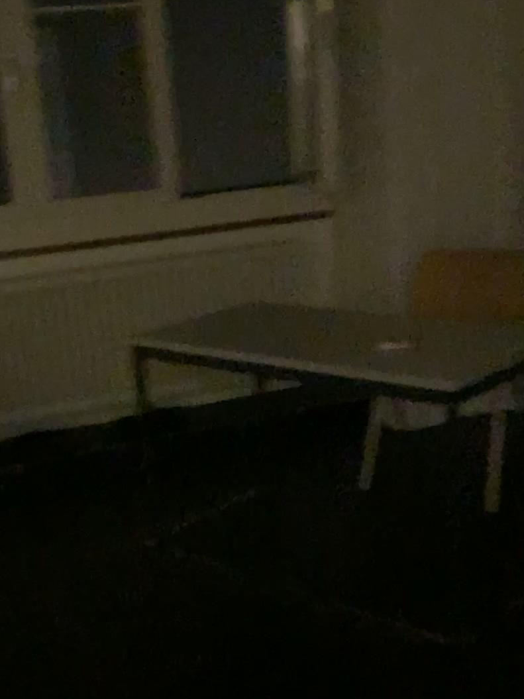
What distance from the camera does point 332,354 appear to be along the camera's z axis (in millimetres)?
2990

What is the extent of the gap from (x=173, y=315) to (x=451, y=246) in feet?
3.99

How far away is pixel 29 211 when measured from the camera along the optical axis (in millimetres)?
4316

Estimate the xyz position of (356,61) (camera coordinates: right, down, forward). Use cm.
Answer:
(38, -116, 435)

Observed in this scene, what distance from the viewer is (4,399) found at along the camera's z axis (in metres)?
4.27

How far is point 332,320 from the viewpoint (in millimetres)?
3437

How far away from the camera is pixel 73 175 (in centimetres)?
438

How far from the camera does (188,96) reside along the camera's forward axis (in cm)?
448

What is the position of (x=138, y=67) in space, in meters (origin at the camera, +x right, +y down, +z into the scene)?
(-0.51, -1.16, 4.38)

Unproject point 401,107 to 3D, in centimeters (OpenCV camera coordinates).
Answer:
(56, -98, 436)

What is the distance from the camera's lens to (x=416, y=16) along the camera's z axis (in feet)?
14.1

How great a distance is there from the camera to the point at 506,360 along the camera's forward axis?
9.64 feet

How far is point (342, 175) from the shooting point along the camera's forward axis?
454 centimetres
